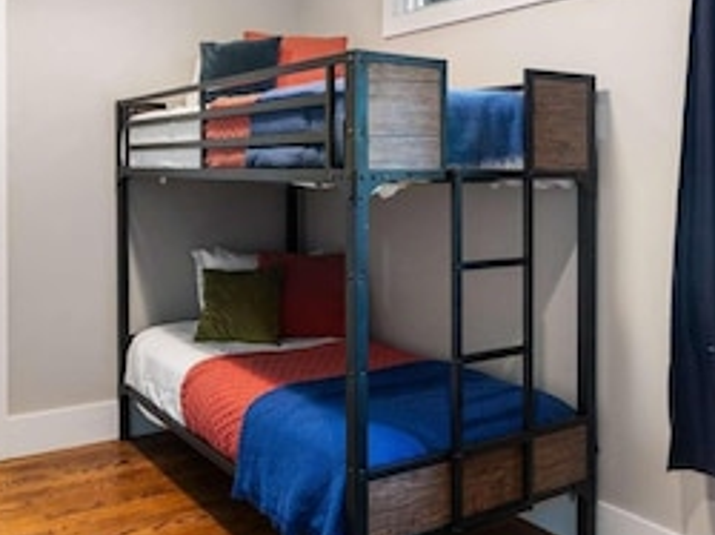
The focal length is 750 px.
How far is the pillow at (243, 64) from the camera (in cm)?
313.9
